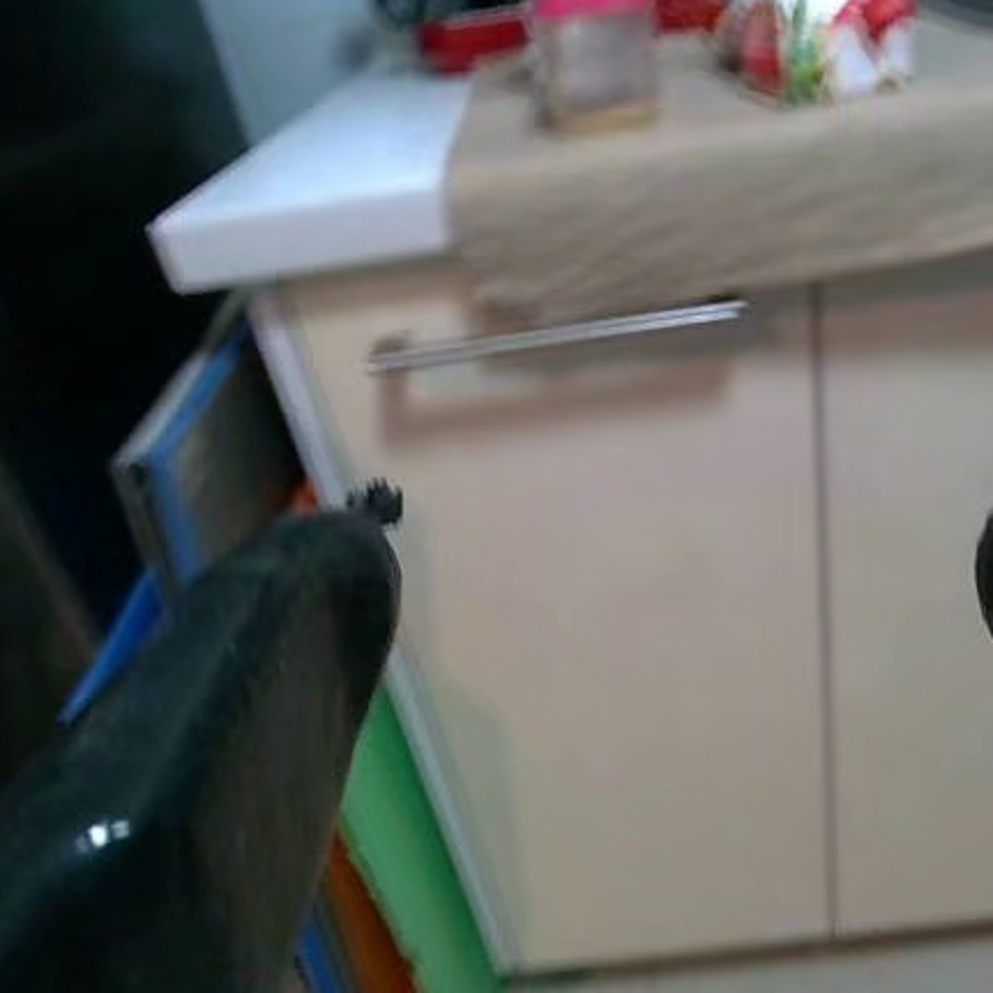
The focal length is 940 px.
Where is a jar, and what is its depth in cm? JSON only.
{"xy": [597, 56], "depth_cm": 46.8}
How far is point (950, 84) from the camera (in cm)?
47.0
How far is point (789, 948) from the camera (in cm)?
89.0
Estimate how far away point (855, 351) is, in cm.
52.5
